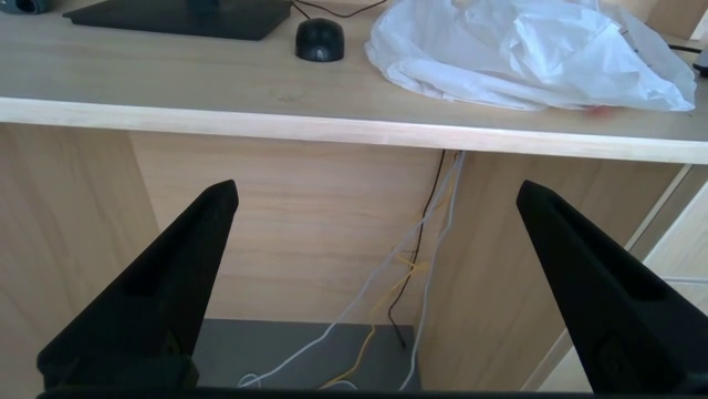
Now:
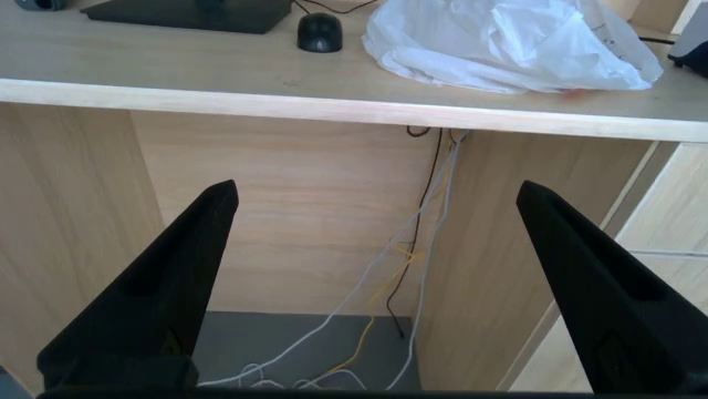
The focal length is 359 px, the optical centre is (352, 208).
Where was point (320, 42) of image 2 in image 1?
[320, 51]
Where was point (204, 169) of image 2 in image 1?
[200, 176]
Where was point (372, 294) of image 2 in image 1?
[373, 303]
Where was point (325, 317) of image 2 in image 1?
[327, 326]
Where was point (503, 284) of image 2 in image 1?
[512, 302]
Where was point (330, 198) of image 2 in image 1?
[330, 206]
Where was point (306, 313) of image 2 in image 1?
[306, 321]
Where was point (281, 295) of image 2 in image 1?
[280, 303]
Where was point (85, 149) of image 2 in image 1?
[75, 157]
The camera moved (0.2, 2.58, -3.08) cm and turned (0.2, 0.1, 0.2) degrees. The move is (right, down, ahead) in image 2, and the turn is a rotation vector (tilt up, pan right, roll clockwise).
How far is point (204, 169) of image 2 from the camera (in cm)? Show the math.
Same point in image 1: (200, 176)
Lens distortion: small
Without the rotation = (200, 176) rotated by (-0.2, -0.1, -0.2) degrees = (199, 178)
Shift in y = 178 - 169 = 9 px, too small to triangulate
Depth by eye ≈ 94.2 cm
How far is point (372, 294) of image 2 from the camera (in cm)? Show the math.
Same point in image 1: (373, 303)
Lens distortion: small
Without the rotation = (373, 303) rotated by (-0.2, -0.1, -0.2) degrees = (373, 304)
Shift in y = 304 - 294 = 10 px
Pixels from centre = 304 - 208 = 96 px
Depth = (focal length × move down - pixels from centre × move ahead) / shift = (359 × 2.58 - 96 × (-3.08)) / 10 = (926.22 - (-295.68)) / 10 = 1221.9 / 10 = 122.2 cm
